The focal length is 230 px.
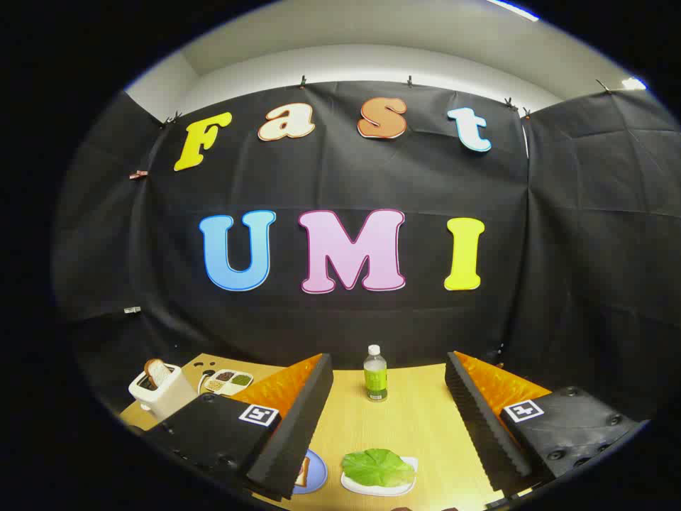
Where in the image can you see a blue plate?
(314,473)

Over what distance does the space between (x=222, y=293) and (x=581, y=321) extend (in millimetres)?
1344

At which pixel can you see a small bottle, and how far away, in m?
(375, 373), 0.508 m

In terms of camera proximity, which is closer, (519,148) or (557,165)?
(557,165)

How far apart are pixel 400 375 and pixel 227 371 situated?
2.029 feet

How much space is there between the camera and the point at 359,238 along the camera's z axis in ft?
2.59

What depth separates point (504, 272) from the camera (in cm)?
76.3

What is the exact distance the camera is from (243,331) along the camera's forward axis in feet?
2.70

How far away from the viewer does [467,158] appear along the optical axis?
0.78 metres

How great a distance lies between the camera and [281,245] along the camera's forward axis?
0.80 meters

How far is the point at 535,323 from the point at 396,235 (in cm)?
70.4

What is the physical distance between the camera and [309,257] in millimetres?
797

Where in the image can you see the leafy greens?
[377, 466]

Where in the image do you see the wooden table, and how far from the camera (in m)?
[420, 426], 0.383 m

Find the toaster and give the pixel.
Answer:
[161, 390]

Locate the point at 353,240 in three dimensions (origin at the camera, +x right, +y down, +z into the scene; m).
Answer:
(0.044, -0.057, 0.792)

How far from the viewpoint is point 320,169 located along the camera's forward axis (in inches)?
31.30

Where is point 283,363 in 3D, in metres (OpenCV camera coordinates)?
(-0.246, 0.471, 0.808)

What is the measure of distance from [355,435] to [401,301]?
0.54 meters

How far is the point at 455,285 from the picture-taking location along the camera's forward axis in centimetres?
78.3
